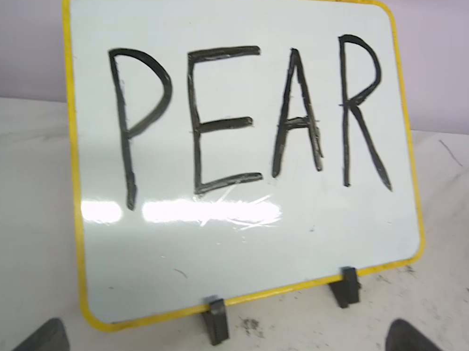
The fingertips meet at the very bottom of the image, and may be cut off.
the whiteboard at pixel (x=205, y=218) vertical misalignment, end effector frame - down 8.4 centimetres
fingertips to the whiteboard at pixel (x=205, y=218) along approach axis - 16.8 centimetres
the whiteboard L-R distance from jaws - left 2.3 centimetres
